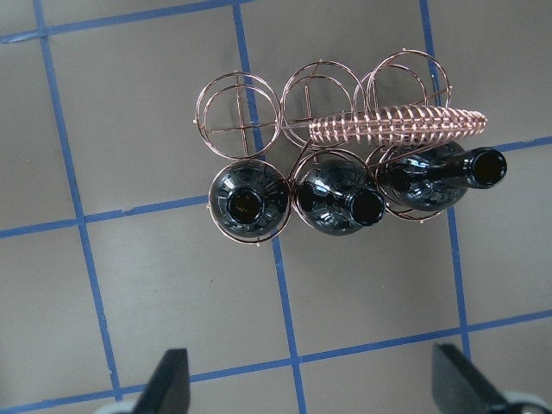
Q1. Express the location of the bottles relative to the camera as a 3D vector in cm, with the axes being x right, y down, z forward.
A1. (4.6, -0.3, 31.2)

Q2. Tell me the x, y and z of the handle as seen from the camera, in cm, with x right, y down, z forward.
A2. (5.8, -3.8, 19.8)

